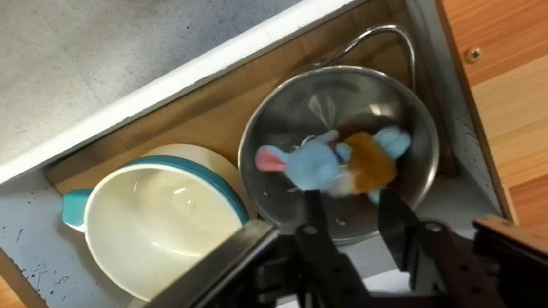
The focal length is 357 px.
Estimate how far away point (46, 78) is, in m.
0.794
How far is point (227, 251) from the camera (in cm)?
11.2
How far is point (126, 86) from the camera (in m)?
0.781
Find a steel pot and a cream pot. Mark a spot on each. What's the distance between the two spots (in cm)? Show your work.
Steel pot: at (290, 114), depth ≈ 25.9 cm
Cream pot: at (161, 214), depth ≈ 32.4 cm
Difference in the image plane ≈ 14.3 cm
Depth difference = 32.4 − 25.9 = 6.5 cm
Distance = √(difference in the image plane² + depth difference²) = √(14.3² + 6.5²) = 15.7 cm
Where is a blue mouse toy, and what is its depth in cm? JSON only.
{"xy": [311, 168], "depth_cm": 26.5}
